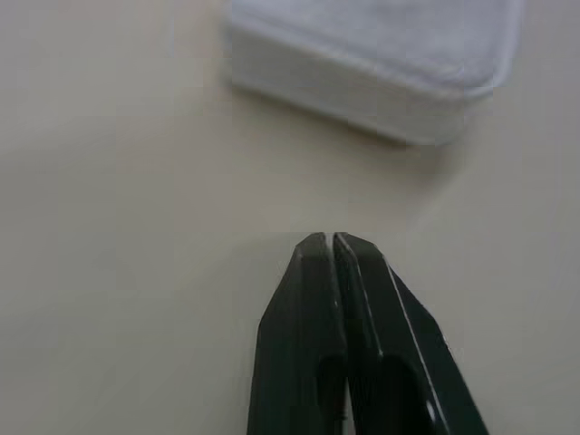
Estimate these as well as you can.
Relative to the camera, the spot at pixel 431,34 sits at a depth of 3.7 inches.
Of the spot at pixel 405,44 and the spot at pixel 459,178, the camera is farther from the spot at pixel 459,178.
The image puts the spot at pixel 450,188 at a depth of 4.5 inches.
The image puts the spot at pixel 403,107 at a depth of 3.9 inches.
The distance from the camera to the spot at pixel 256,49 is 3.9 inches.
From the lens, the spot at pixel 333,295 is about 2.6 inches away.
